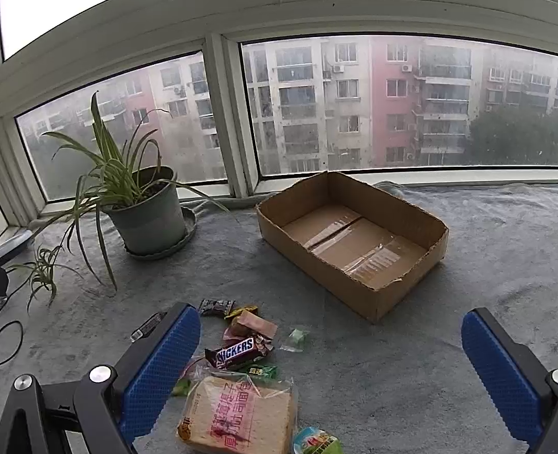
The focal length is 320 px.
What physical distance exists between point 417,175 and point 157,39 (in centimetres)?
56.2

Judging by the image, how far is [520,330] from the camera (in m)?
0.296

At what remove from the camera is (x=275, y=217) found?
0.531 m

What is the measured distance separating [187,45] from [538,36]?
629 mm

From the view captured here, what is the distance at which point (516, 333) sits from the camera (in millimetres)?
294

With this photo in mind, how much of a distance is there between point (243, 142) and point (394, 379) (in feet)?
1.526

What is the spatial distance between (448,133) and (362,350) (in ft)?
1.514

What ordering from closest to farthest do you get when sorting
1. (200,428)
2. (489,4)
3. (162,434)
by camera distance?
(200,428)
(162,434)
(489,4)

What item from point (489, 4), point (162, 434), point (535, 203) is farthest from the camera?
point (535, 203)

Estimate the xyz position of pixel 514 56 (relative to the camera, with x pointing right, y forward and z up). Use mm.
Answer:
(441, 422, 334)

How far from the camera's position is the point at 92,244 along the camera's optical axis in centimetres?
60.6

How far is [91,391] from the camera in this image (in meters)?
0.066

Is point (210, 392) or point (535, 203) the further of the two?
point (535, 203)

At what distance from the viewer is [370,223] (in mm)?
520

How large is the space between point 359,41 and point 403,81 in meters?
0.111

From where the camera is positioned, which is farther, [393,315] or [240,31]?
[240,31]

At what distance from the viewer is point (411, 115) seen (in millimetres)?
542

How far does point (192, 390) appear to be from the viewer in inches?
12.53

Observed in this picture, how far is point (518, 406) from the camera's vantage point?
0.058m

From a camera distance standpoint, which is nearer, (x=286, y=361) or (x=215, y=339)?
(x=286, y=361)

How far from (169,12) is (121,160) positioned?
258 mm

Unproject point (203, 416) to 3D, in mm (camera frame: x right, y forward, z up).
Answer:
(-80, 265, -182)

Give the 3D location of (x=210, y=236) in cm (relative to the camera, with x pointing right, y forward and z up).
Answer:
(-12.5, 56.4, -1.7)
